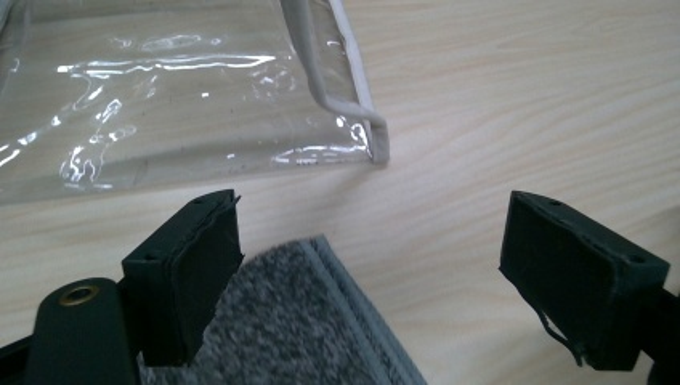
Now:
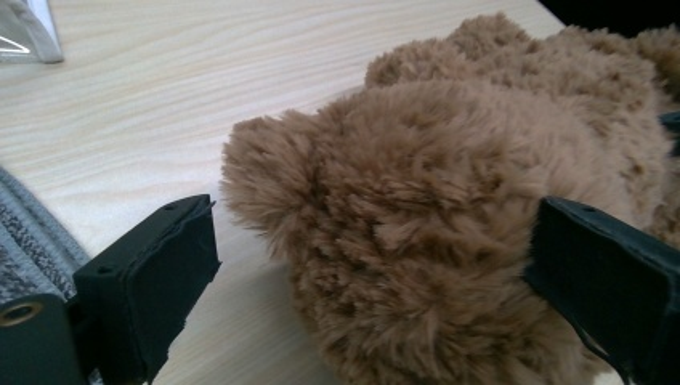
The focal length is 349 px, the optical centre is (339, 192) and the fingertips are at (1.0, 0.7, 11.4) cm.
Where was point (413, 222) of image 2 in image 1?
out of view
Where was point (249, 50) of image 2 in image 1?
[554, 148]
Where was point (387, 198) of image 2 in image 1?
out of view
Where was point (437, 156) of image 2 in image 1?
out of view
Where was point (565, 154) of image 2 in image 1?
out of view
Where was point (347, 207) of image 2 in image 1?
out of view
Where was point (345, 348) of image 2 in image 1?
out of view
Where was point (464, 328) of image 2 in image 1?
out of view
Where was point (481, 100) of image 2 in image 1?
out of view
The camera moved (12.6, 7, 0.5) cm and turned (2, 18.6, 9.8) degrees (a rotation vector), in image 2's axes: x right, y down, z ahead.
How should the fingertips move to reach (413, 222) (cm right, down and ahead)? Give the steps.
Match in image 1: out of view, so can't triangulate
Estimated depth ~ 9.6 cm
Right of the camera = (x - centre x) * depth / focal length = (413 - 339) * 9.6 / 349 = 2.0 cm
Down from the camera = (y - centre y) * depth / focal length = (222 - 192) * 9.6 / 349 = 0.8 cm
From the fingertips = (right, down, depth) - fingertips = (2.0, 0.8, 9.6) - (1.0, 0.7, 11.4) = (1.0, 0.1, -1.8) cm
Would the fingertips close on that exact spot? yes
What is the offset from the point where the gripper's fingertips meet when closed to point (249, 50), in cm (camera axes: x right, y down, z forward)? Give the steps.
Match in image 1: (554, 148)
Lens distortion: small
With the camera's turn undone = (554, 148) rotated by (-2, -18.6, -9.8) degrees = (412, 143)
Shift in x = 412 - 249 = 163 px
Pixels from centre = 412 - 339 = 73 px
Depth = (focal length * move right - pixels from centre * move ahead) / shift = (349 * 12.6 - 73 * 0.5) / 163 = (4397.4 - 36.5) / 163 = 4360.9 / 163 = 26.8 cm
Right of the camera ~ -7.0 cm
Down from the camera ~ -11.0 cm
From the fingertips = (right, down, depth) - fingertips = (-7.0, -11.0, 26.8) - (1.0, 0.7, 11.4) = (-8.0, -11.7, 15.4) cm
Would the fingertips close on that exact spot? no
